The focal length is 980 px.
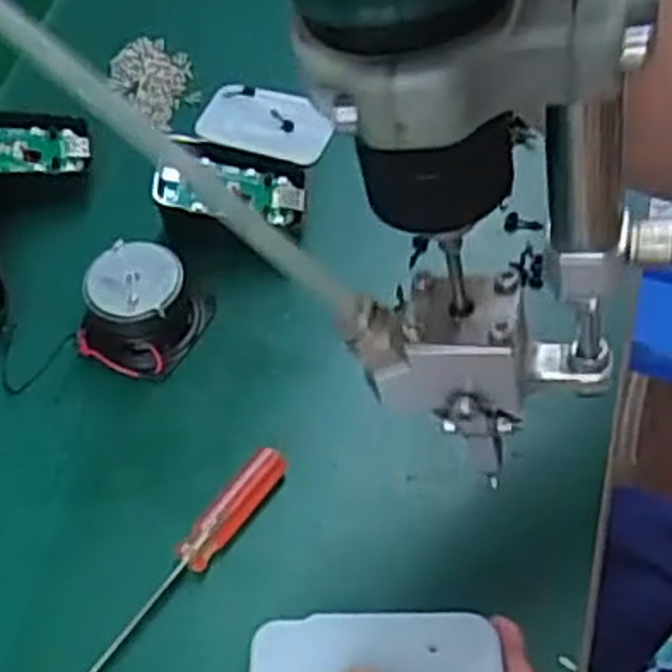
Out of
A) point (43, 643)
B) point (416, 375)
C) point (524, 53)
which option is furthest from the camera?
point (43, 643)

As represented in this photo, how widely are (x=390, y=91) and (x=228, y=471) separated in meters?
0.28

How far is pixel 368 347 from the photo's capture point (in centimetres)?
23.0

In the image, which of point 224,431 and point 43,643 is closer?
point 43,643

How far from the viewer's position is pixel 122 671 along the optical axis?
13.91 inches

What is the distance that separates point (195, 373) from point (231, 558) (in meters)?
0.09

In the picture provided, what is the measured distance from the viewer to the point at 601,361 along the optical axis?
224mm

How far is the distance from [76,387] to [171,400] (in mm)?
44

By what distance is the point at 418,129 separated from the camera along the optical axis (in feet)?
0.51

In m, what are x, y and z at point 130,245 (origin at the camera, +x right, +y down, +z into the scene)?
(-0.093, -0.040, 0.437)

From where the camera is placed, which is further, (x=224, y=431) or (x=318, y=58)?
(x=224, y=431)

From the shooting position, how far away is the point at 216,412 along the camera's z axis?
1.398ft

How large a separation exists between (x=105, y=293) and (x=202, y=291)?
5.2 cm

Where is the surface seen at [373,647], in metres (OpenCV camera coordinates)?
(0.011, 0.089, 0.275)

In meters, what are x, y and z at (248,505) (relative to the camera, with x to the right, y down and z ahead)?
(-0.035, 0.068, 0.388)

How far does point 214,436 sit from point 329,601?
0.292ft

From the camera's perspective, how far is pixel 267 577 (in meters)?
0.38

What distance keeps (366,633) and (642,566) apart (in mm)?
285

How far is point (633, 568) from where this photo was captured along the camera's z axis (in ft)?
1.70

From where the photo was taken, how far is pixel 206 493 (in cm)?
40.2

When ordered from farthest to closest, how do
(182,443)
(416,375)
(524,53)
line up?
(182,443)
(416,375)
(524,53)

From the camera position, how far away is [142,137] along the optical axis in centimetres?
20.9
